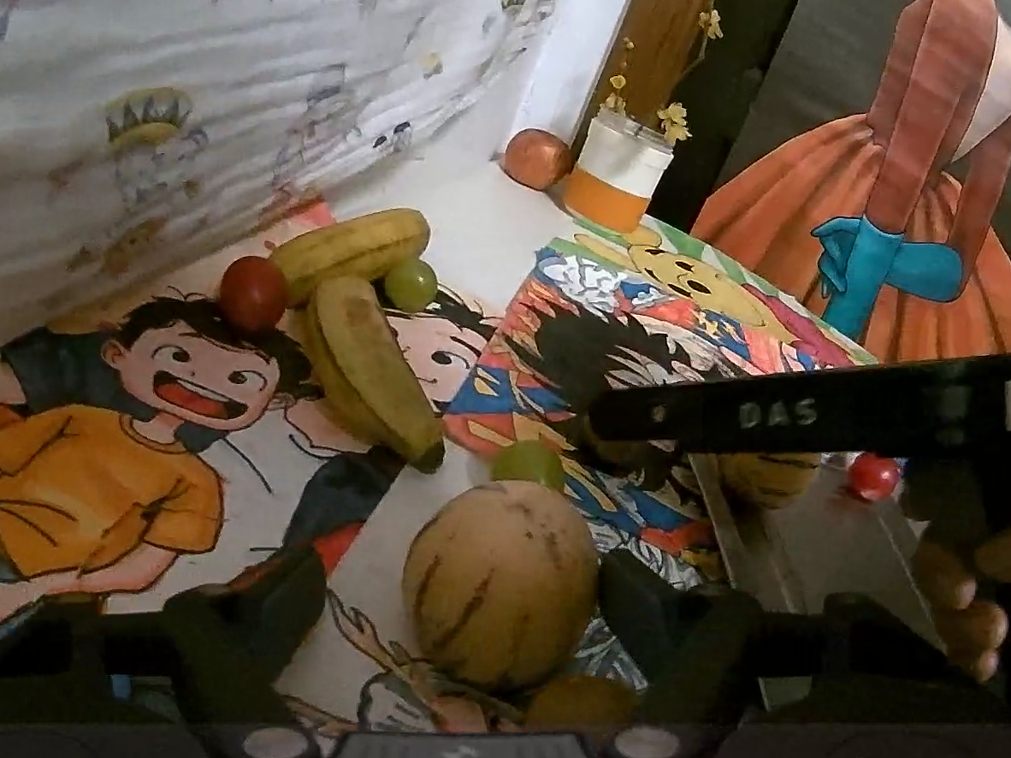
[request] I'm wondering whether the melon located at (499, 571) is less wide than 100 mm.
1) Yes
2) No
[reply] 1
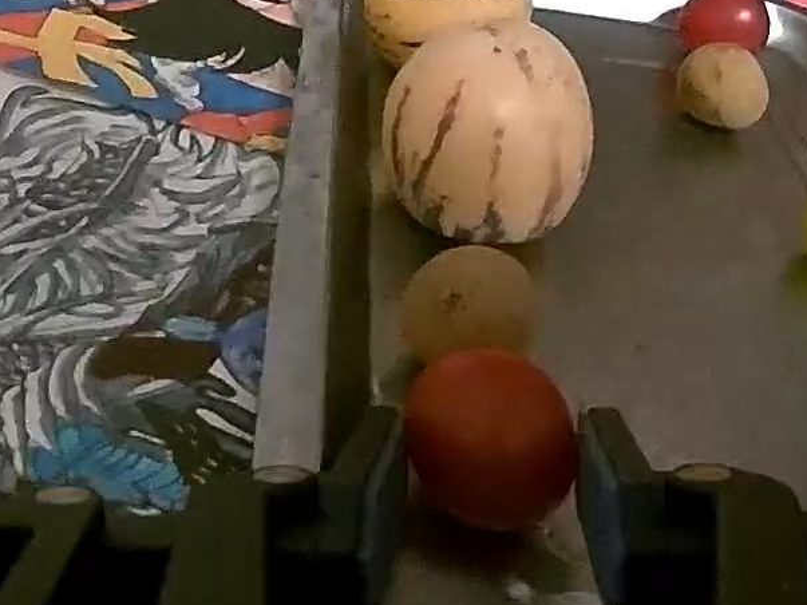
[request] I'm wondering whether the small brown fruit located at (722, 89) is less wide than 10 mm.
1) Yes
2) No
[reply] 2
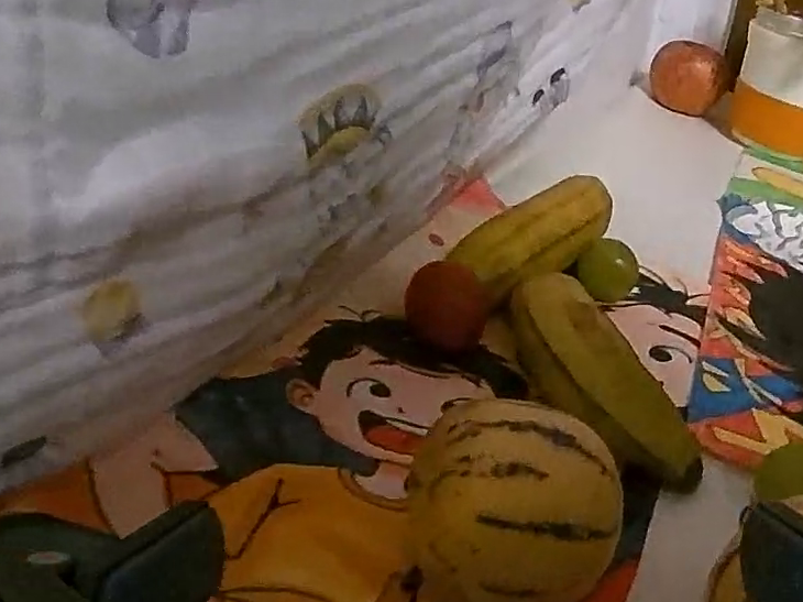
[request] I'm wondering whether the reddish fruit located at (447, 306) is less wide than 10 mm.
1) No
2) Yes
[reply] 1
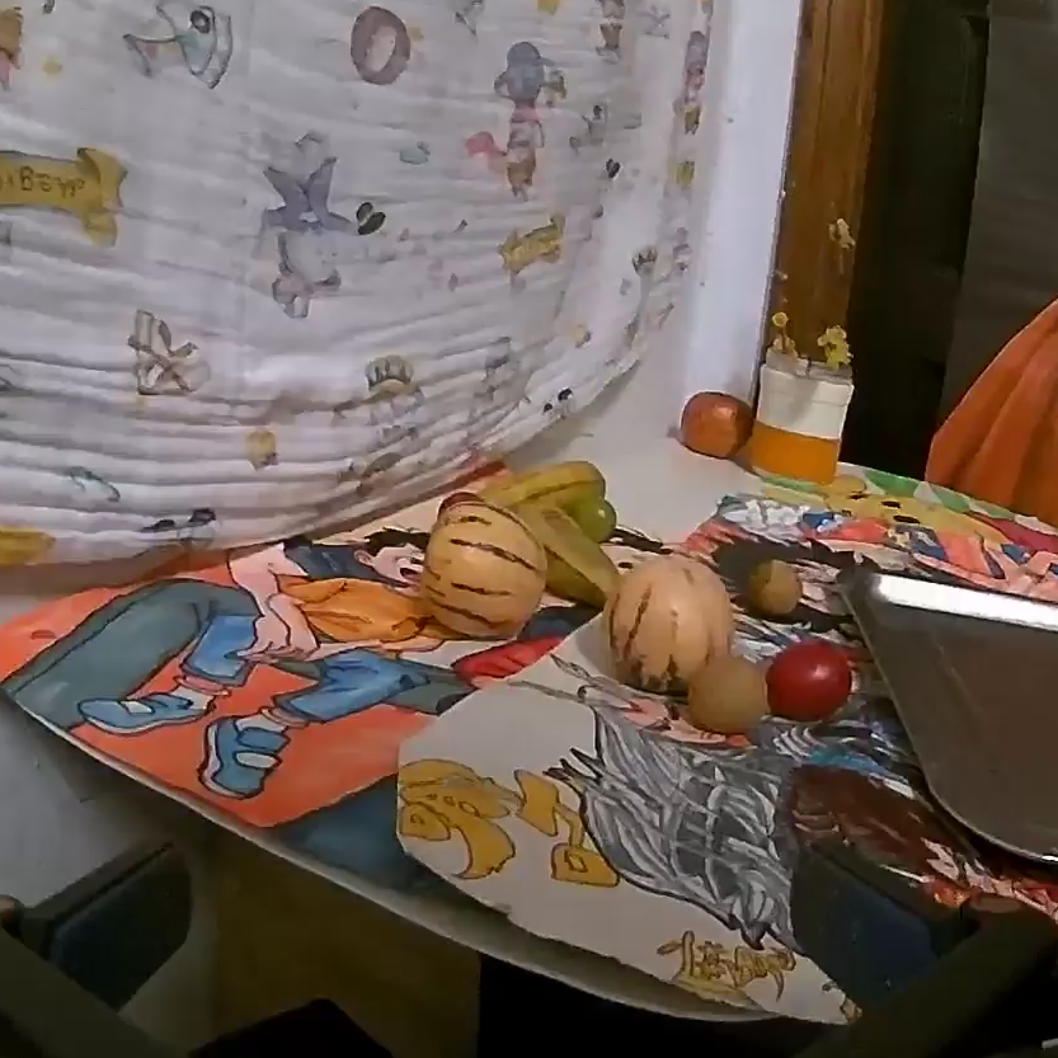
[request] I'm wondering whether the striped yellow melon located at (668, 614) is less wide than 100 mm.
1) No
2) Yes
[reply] 2
